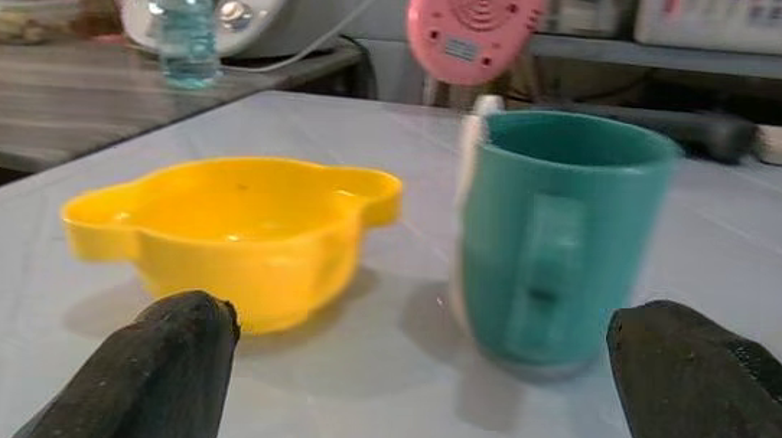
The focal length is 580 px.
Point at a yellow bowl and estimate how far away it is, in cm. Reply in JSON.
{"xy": [257, 211], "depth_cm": 31.2}
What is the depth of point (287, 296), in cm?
23.9
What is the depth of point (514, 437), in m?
0.217
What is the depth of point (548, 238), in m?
0.189
